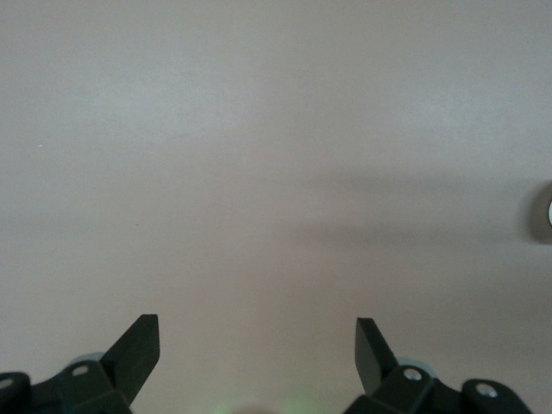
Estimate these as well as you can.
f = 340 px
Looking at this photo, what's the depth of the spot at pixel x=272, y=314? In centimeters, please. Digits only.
63.5
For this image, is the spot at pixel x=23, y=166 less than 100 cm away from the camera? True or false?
true
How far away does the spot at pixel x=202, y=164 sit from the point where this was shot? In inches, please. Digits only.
22.7
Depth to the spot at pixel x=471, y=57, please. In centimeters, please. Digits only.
54.3
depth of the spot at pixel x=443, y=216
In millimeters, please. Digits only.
599
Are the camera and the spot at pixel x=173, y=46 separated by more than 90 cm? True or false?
false
